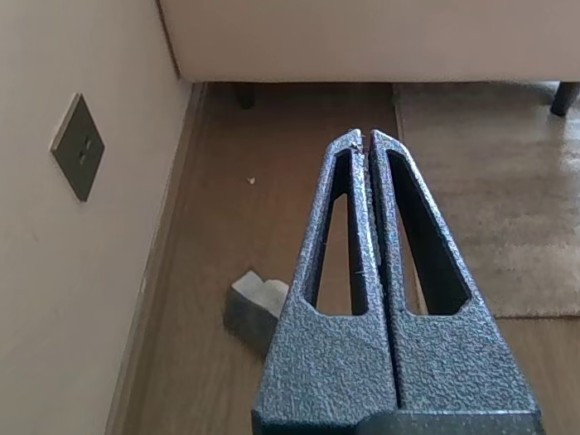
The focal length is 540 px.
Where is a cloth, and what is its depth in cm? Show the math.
Location: (255, 302)
Edge pixels: (240, 341), (262, 278)
Apparent size = √((262 - 240)² + (341 - 278)²) = 67 px
Actual size ≈ 10.3 cm
Depth = focal length · actual size / apparent size = 540 · 10.3 / 67 = 83.0 cm
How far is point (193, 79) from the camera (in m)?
0.96
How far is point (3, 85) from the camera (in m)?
0.43
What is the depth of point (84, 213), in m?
0.58
